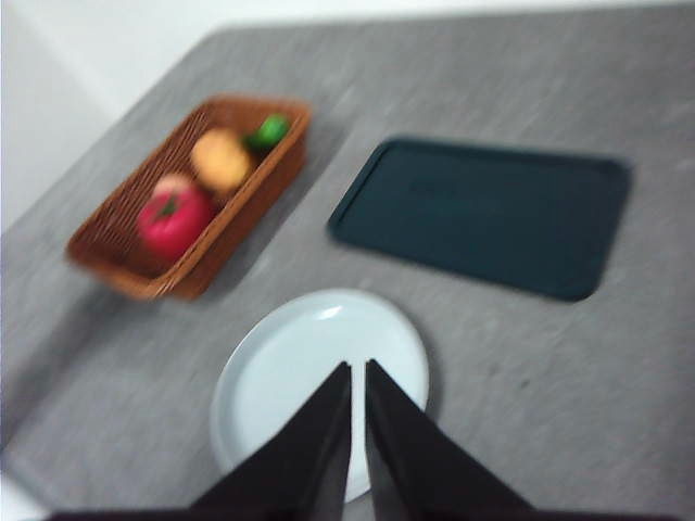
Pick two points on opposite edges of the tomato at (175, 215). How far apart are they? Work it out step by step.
Real span ≈ 8.5 cm
Endpoints: (148, 247), (199, 190)
Span in the image = √((199 − 148)² + (247 − 190)²) = 76 px
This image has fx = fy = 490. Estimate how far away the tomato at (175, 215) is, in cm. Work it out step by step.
Distance = focal length × real span ÷ span in the image = 490 × 8.5 ÷ 76 = 54.8 cm
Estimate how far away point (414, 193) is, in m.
0.516
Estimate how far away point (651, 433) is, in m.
0.322
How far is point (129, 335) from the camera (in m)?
0.530
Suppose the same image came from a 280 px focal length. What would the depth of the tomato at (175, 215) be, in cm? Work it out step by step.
Distance = focal length × real span ÷ span in the image = 280 × 8.5 ÷ 76 = 31.3 cm
